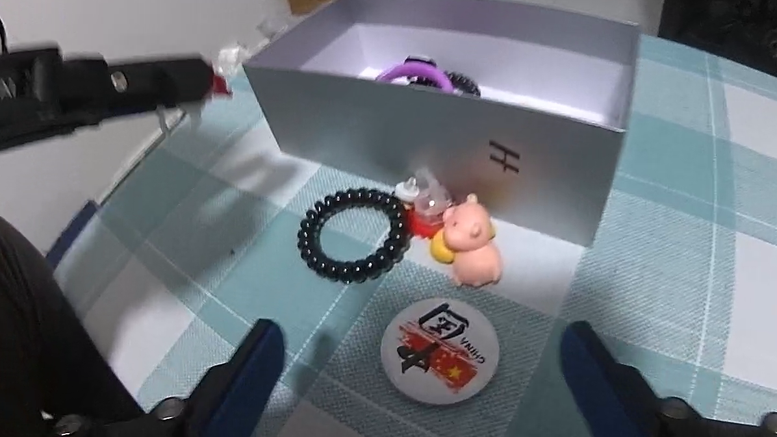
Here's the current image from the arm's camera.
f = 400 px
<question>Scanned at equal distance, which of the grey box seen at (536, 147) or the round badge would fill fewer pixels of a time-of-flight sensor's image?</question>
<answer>The round badge.</answer>
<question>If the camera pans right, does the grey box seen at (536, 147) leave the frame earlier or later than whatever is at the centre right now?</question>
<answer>Later.</answer>
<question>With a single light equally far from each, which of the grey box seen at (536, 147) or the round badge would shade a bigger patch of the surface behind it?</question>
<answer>The grey box.</answer>
